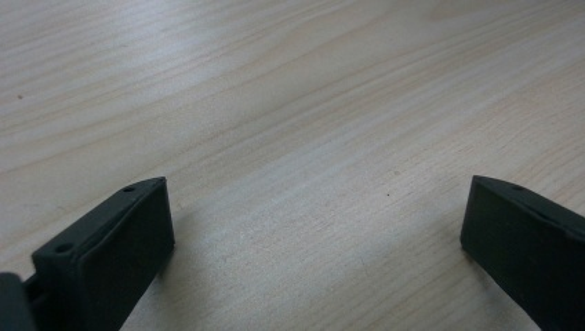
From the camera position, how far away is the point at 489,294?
0.091m

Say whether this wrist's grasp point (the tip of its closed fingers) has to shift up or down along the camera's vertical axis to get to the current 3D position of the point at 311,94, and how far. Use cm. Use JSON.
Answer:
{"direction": "up", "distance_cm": 4.0}

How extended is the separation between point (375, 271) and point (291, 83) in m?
0.090

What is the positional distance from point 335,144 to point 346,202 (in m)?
0.026

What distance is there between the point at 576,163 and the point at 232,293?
0.142m

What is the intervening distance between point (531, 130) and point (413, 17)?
8.6 centimetres

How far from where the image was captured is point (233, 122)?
0.424ft

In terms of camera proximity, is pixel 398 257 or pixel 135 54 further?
pixel 135 54

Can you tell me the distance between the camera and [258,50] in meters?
0.152

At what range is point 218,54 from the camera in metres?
0.148

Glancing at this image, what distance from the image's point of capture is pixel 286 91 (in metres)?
0.139

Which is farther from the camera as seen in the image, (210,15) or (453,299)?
(210,15)

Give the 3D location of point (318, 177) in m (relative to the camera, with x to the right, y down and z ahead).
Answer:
(0.010, 0.004, 0.117)

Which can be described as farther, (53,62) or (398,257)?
(53,62)

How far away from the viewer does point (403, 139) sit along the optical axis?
126 millimetres

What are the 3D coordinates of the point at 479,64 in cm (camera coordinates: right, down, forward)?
(9.4, -5.1, 14.9)

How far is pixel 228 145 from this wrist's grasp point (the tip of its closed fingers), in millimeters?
41

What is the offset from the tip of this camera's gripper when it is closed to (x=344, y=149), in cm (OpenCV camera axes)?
(1.2, -1.4, 1.0)

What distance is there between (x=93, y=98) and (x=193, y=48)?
51 mm

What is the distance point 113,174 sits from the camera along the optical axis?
115 mm

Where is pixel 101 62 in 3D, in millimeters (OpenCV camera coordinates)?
(-91, -49, 141)

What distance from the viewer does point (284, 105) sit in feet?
0.442

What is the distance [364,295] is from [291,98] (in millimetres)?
87

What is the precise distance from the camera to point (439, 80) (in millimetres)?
143

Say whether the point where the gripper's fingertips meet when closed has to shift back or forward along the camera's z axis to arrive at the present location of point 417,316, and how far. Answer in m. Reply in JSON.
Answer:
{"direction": "back", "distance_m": 0.022}
